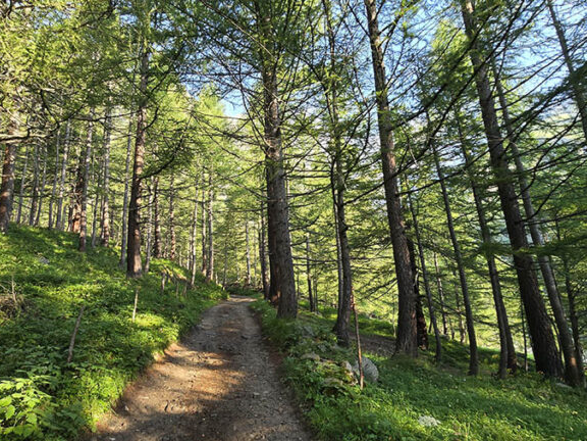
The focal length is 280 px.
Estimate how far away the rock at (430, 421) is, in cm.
450.8
